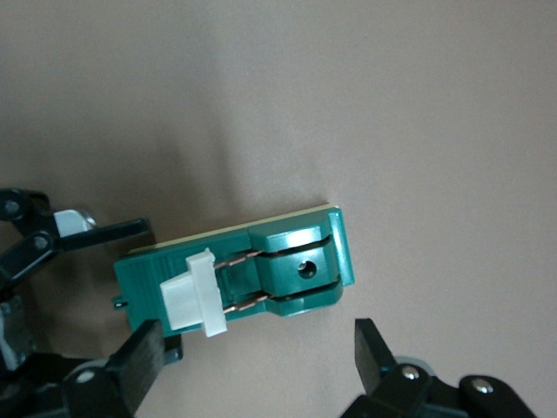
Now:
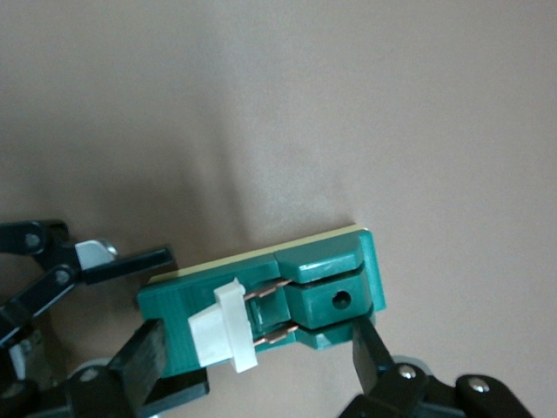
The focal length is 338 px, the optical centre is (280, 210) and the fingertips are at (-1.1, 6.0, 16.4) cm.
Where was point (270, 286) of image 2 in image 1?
[240, 256]
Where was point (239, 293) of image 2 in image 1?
[209, 261]
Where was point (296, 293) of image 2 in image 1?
[264, 262]
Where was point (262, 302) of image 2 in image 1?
[233, 272]
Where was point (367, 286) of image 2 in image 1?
[335, 259]
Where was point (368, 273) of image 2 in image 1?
[337, 248]
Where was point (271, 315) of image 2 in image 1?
[243, 285]
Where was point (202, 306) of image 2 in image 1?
[175, 274]
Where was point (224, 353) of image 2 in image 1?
[195, 318]
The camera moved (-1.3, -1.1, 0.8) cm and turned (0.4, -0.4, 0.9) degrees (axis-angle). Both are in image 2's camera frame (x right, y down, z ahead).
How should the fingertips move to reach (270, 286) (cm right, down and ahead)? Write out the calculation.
Same point in image 1: (240, 256)
Lens distortion: small
Without the rotation = (240, 256) rotated by (-0.4, 0.4, -0.9) degrees = (243, 259)
Disparity in x = 243 - 270 = -27 px
Pixels from centre = 243 - 280 = -37 px
Depth = (focal length * move right - pixels from centre * move ahead) / disparity = (338 * (-1.3) - (-37) * 0.8) / (-27) = (-439.4 - (-29.6)) / (-27) = -409.8 / (-27) = 15.2 cm
Right of the camera = (x - centre x) * depth / focal length = (270 - 280) * 15.2 / 338 = -0.4 cm
Down from the camera = (y - centre y) * depth / focal length = (286 - 210) * 15.2 / 338 = 3.4 cm
From the fingertips = (right, down, depth) - fingertips = (-0.4, 3.4, 15.2) - (-1.1, 6.0, 16.4) = (0.7, -2.6, -1.2) cm
Between the fingers? no
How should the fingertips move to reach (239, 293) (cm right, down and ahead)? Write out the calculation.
Same point in image 1: (209, 261)
Lens distortion: small
Without the rotation = (209, 261) rotated by (-0.4, 0.4, -0.9) degrees = (212, 264)
Disparity in y = 264 - 293 = -29 px
Pixels from centre = 264 - 210 = 54 px
Depth = (focal length * move down - pixels from centre * move ahead) / disparity = (338 * (-1.1) - 54 * 0.8) / (-29) = (-371.8 - 43.2) / (-29) = -415 / (-29) = 14.3 cm
Right of the camera = (x - centre x) * depth / focal length = (239 - 280) * 14.3 / 338 = -1.7 cm
Down from the camera = (y - centre y) * depth / focal length = (293 - 210) * 14.3 / 338 = 3.5 cm
From the fingertips = (right, down, depth) - fingertips = (-1.7, 3.5, 14.3) - (-1.1, 6.0, 16.4) = (-0.6, -2.5, -2.1) cm
Between the fingers? no
